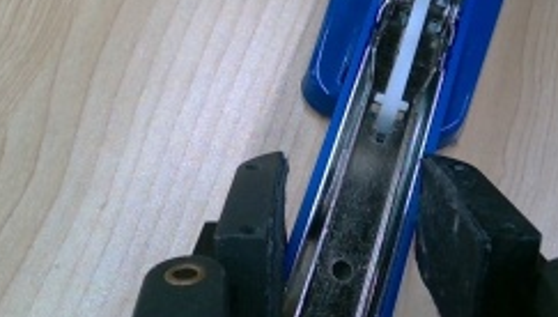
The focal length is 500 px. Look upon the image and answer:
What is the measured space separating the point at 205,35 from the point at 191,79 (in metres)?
0.016

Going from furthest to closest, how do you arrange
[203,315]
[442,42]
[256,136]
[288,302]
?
[256,136] → [442,42] → [288,302] → [203,315]

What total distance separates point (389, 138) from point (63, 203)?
9.3 cm

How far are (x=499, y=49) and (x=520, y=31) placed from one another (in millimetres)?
11

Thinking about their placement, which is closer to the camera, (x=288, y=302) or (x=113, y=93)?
(x=288, y=302)

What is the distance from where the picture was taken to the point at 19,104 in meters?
0.151

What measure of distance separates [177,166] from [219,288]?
0.265ft

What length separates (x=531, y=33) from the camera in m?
0.166

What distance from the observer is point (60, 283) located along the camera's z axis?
0.133m

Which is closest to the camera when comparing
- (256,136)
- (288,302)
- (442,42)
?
(288,302)

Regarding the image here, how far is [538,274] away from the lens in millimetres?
69

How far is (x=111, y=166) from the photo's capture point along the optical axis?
14.5 cm

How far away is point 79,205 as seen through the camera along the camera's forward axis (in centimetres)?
14.1

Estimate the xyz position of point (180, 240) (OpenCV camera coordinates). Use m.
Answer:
(-0.027, 0.023, 0.138)

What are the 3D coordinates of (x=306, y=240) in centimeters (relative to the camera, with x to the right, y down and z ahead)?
(0.5, 1.6, 9.6)

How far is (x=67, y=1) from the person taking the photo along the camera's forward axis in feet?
0.540

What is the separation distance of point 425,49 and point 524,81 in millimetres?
65

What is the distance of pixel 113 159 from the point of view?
0.478 feet

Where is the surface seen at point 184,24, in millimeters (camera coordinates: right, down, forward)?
(-30, -42, 163)

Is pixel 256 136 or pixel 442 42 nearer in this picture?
pixel 442 42

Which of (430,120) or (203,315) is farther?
(430,120)

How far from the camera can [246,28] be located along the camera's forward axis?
163 millimetres
